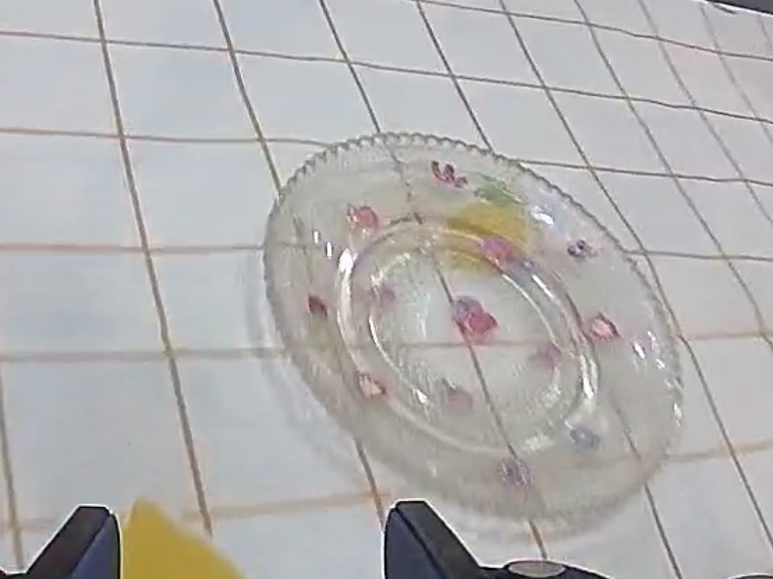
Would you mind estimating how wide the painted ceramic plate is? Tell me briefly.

Approximately 15.7 centimetres.

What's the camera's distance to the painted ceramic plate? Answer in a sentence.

It's 34.1 centimetres away.

